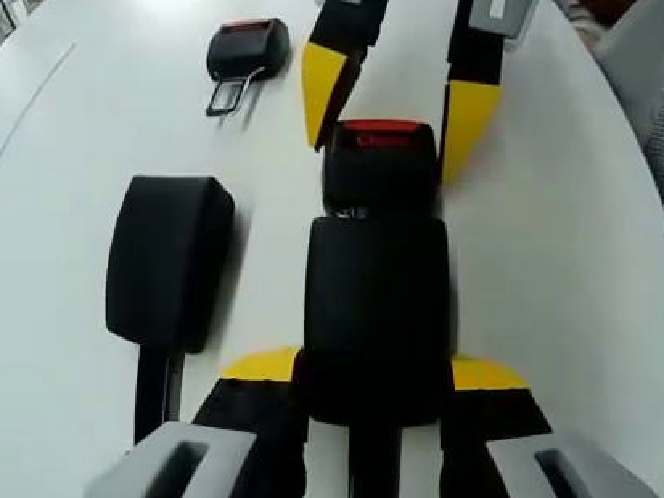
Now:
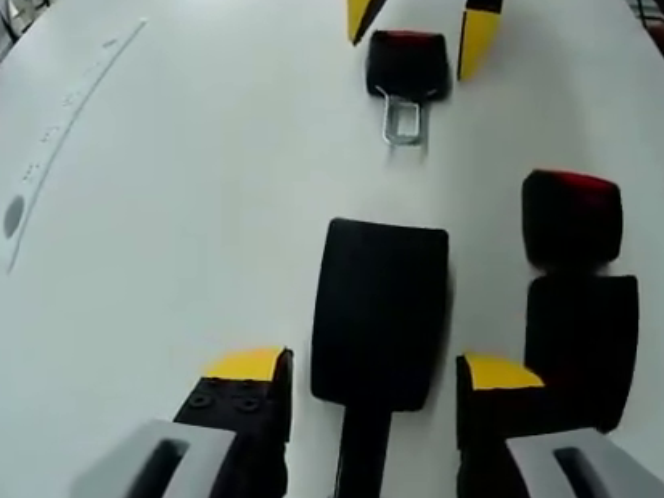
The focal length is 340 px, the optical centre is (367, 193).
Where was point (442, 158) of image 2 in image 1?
[261, 125]
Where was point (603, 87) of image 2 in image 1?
hidden
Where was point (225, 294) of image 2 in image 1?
[81, 254]
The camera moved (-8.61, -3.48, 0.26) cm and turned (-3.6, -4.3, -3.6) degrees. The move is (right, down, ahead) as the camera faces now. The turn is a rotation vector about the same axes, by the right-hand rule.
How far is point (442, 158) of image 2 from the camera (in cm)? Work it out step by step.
In image 1: (261, 125)
Lens distortion: small
With the camera's turn undone = (261, 125) rotated by (3.6, 4.3, 3.6) degrees = (292, 98)
Shift in x = 292 − 442 = -150 px
Pixels from centre = 292 − 367 = -75 px
Depth = (focal length × move right − pixels from centre × move ahead) / shift = (340 × (-8.61) − (-75) × 0.26) / (-150) = (-2927.4 − (-19.5)) / (-150) = -2907.9 / (-150) = 19.4 cm
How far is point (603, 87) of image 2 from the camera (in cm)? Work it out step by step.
In image 1: hidden, so can't triangulate
Estimated depth ≈ 21.2 cm
